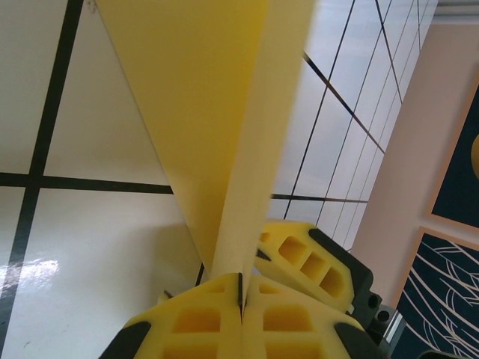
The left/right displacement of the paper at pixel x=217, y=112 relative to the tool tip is 0.012 meters left.
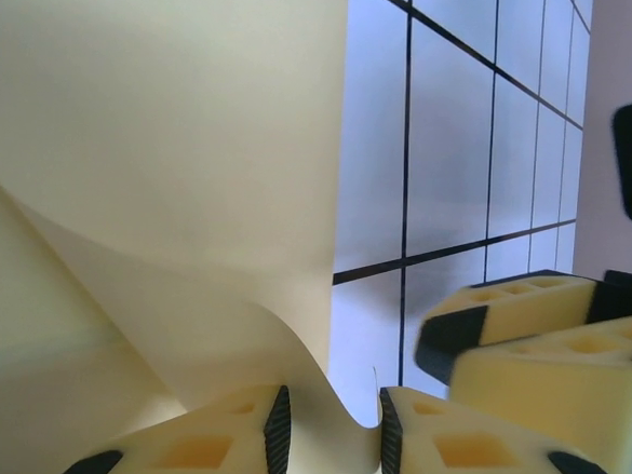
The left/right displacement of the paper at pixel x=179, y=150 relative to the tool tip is 0.035 meters left.
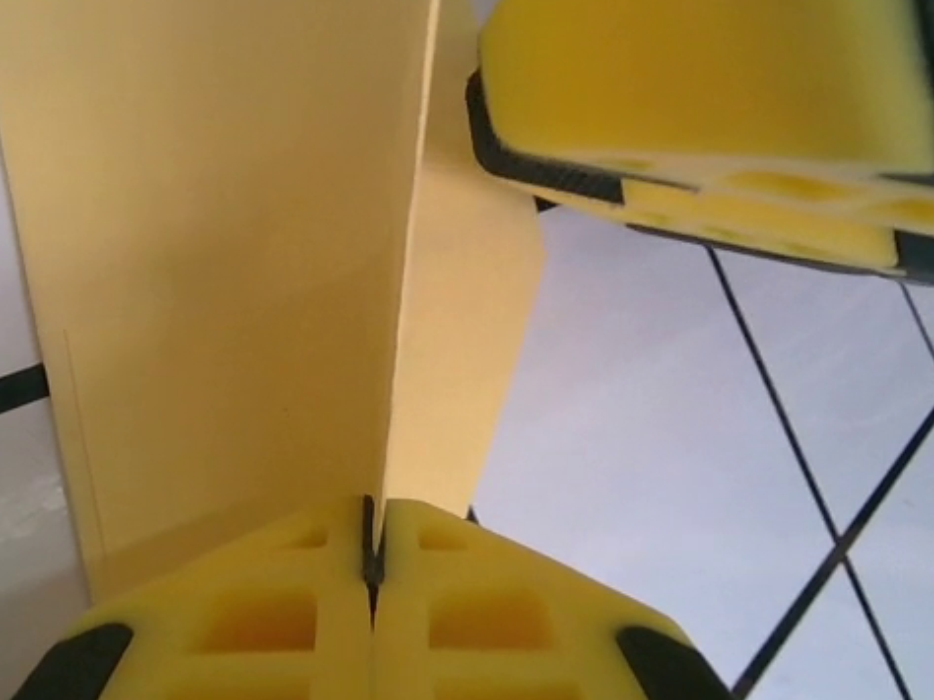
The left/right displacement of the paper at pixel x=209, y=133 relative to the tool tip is 0.024 meters left.
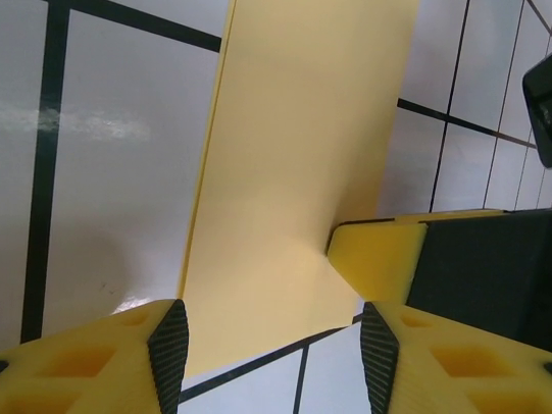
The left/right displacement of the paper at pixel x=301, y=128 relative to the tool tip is 0.009 meters right.
